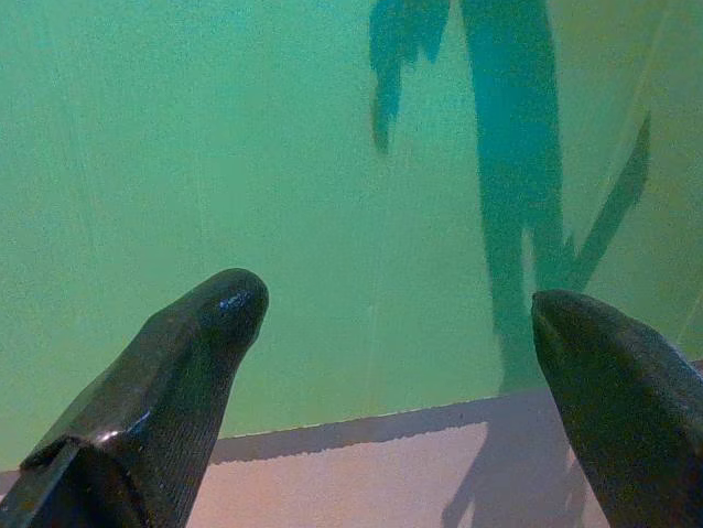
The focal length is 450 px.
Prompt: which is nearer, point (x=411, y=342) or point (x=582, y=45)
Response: Point (x=582, y=45).

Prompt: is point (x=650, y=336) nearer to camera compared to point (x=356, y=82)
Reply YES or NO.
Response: YES.

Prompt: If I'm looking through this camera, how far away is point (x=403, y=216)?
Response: 0.195 m.

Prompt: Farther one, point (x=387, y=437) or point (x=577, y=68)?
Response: Point (x=387, y=437).

